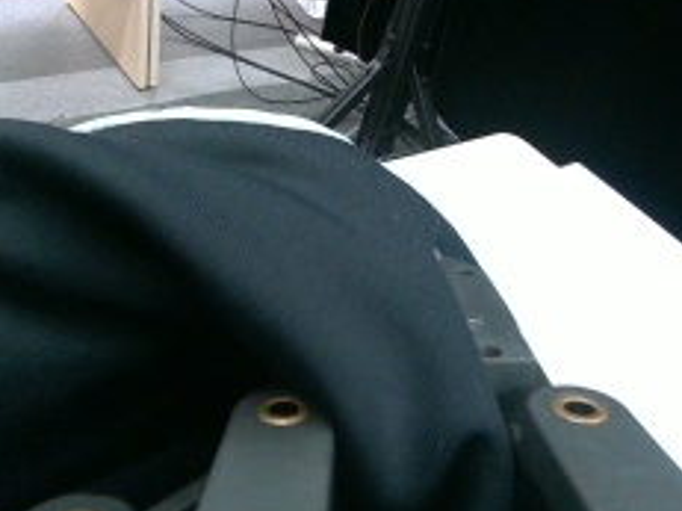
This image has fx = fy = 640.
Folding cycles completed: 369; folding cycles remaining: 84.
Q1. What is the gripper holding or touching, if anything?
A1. A piece of dark fabric

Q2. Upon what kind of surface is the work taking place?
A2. The work is taking place on a plain white surface, such as a tabletop.

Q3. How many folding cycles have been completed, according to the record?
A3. According to the record, 369 folding cycles have been completed.

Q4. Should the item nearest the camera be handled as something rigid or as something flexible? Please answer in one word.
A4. Flexible

Q5. Work out how far the spot at (x=668, y=350) is from the camera's viewpoint.
A5. 0.553 meters

